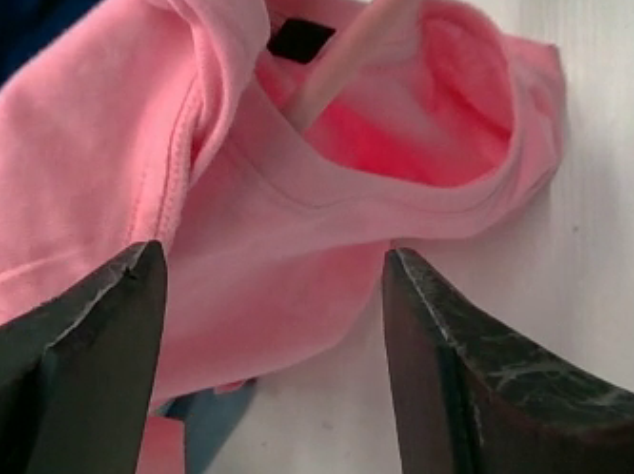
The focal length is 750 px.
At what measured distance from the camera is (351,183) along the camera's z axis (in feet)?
0.757

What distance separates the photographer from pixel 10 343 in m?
0.095

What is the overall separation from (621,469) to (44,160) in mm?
145

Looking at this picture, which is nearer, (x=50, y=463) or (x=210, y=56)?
(x=50, y=463)

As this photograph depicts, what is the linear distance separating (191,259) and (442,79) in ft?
0.468

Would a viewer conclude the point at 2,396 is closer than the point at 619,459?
No

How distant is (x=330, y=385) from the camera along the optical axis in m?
0.438

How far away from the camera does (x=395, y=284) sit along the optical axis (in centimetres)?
13.0

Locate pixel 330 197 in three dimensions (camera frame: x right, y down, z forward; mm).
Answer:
(4, -12, 228)

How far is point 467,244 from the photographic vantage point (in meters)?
0.405

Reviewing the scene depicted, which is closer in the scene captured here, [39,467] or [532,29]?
[39,467]

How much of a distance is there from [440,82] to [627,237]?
138 mm

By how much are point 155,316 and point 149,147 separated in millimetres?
44

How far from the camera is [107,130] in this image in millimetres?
168

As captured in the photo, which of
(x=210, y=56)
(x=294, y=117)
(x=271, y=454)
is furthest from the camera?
(x=271, y=454)

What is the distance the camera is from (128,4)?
0.168 meters

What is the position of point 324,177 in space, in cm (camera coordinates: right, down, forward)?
(0.2, -1.8, 22.2)

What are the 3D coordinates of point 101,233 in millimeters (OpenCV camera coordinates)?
(-48, -1, 165)

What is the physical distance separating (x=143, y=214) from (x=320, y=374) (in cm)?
29.1

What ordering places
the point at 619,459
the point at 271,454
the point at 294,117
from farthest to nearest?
the point at 271,454, the point at 294,117, the point at 619,459

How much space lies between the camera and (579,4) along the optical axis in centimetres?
38.7

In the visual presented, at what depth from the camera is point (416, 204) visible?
271 millimetres

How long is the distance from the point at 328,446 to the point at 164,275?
30.7 cm
